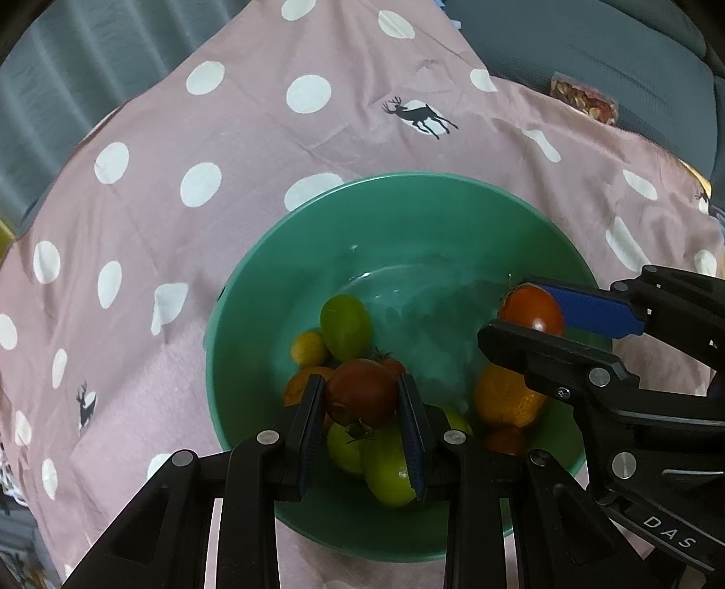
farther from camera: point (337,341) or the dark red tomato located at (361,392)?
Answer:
Point (337,341)
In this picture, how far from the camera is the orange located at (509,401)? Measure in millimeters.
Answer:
~129 millimeters
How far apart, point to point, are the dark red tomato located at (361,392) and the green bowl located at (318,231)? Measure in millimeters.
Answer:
~117 millimeters
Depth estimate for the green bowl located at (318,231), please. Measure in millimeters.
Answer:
~186 millimeters
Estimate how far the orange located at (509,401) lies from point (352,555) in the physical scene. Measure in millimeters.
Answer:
~105 millimeters
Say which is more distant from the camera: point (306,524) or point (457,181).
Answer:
Point (457,181)
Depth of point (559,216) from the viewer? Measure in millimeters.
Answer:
~227 millimeters
